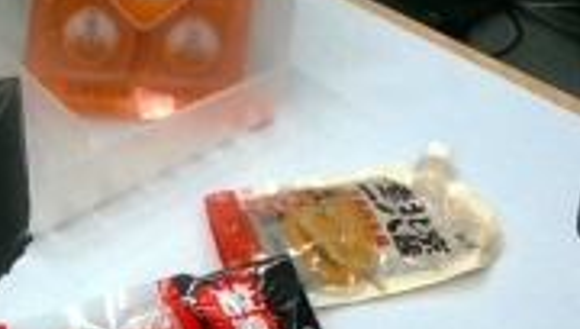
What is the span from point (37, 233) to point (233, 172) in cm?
12.8

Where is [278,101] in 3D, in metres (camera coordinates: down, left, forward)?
(-0.047, 0.009, 0.517)

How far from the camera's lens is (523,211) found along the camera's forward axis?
45.1cm

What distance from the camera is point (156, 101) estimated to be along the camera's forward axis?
480 mm

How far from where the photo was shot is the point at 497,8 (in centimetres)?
199.8

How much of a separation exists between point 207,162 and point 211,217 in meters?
0.061

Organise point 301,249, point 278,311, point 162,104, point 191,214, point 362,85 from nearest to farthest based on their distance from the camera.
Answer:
point 278,311 < point 301,249 < point 191,214 < point 162,104 < point 362,85

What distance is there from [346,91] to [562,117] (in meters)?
0.161

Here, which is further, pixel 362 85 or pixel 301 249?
pixel 362 85

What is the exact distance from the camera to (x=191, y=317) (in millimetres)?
344

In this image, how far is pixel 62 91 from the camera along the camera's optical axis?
0.465m

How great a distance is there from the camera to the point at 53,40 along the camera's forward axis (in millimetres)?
446

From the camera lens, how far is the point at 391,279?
38.9cm

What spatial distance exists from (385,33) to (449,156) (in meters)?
0.169

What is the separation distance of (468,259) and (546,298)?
45 millimetres

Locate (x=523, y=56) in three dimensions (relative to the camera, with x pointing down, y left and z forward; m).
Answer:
(-0.286, -0.608, 1.868)

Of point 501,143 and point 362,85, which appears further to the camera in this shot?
point 362,85

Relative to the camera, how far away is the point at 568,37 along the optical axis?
1.960 metres

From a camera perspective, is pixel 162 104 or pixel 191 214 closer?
pixel 191 214

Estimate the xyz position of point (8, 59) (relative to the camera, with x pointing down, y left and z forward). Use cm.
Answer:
(-6.9, 18.7, 44.8)

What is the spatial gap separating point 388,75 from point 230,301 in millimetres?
271

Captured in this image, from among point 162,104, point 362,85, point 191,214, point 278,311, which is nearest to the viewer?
point 278,311

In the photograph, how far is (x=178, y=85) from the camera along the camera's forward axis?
0.477m
